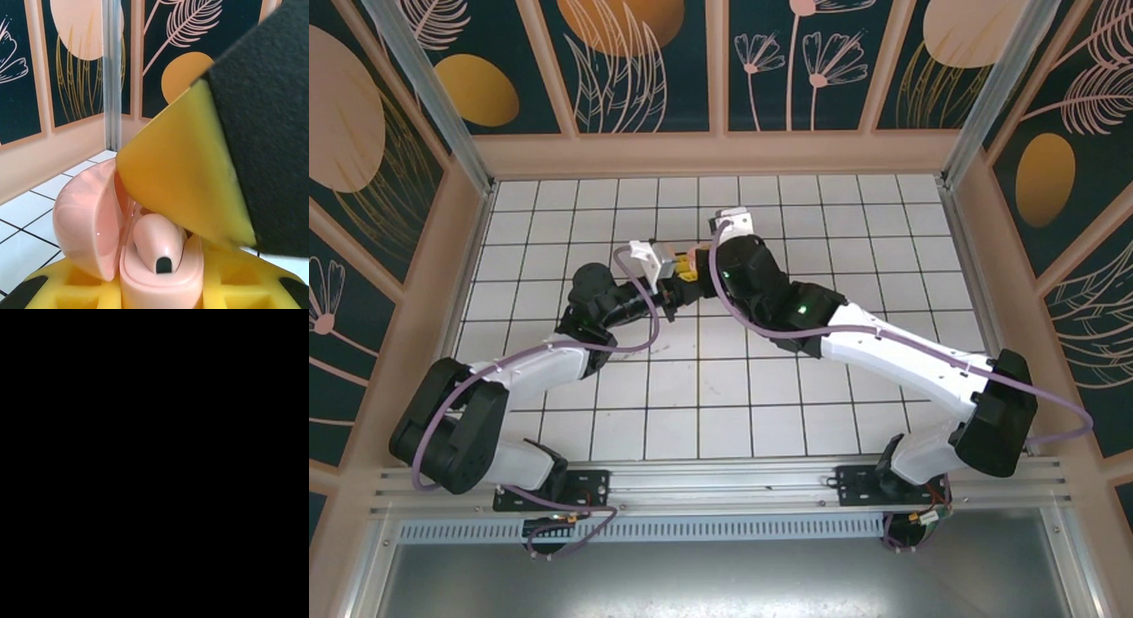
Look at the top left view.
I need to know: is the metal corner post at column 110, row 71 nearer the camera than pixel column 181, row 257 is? No.
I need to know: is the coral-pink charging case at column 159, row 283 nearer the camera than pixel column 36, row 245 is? Yes.
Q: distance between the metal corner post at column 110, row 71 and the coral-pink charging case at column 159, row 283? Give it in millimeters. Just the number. 802
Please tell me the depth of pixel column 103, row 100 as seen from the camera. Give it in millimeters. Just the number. 824
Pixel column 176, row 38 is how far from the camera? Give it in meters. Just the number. 0.694
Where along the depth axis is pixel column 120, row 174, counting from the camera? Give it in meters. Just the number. 0.070
